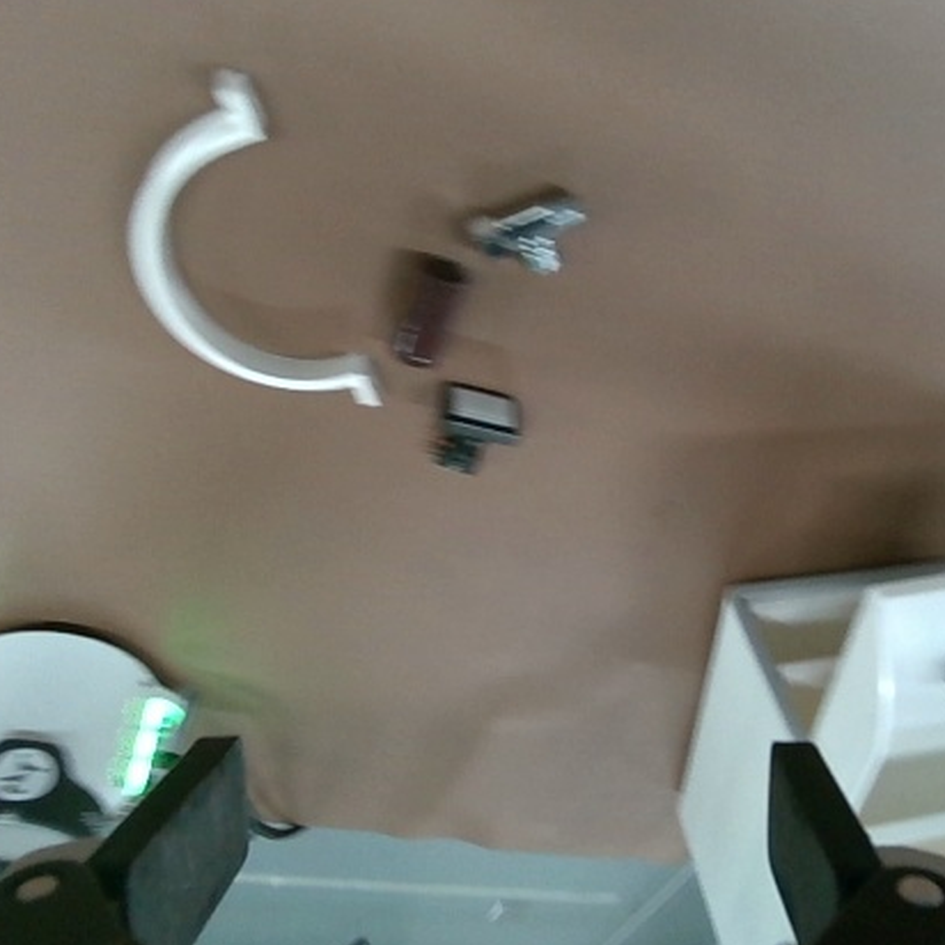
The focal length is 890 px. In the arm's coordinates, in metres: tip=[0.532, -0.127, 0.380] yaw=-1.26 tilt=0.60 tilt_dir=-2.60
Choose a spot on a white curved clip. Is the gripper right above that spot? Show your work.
White curved clip: at (225, 129)
Going straight down, the gripper lands at: (423, 122)
Gap right in the image: about -0.097 m
Gap up in the image: about 0.009 m
Image right, in the arm's axes = (cos(yaw), sin(yaw)) = (cos(-1.26), sin(-1.26)) = (0.306, -0.952)
Image up, in the arm's axes = (-sin(yaw), cos(yaw)) = (0.952, 0.306)
Move = gap right * image right + gap up * image up = -0.097 * (0.306, -0.952) + 0.009 * (0.952, 0.306) = (-0.021, 0.095) m
Target = tip + move = (0.532, -0.127) + (-0.021, 0.095) = (0.511, -0.032) m
Length of the move = sqrt((-0.021)^2 + 0.095^2) = 0.097 m
Lined up (within 0.02 m)? 0.097 >= 0.02, so no
